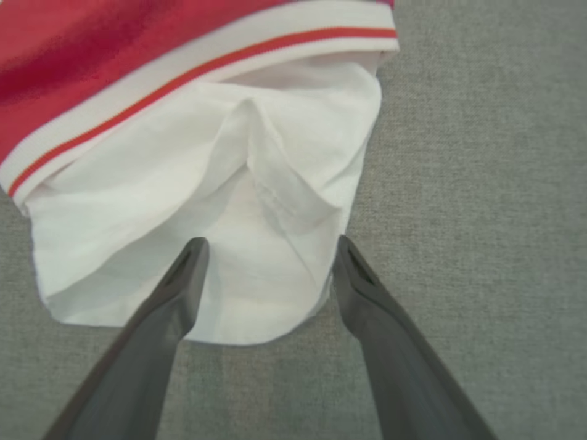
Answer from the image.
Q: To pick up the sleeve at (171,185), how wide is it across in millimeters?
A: Best guess: 121 mm.
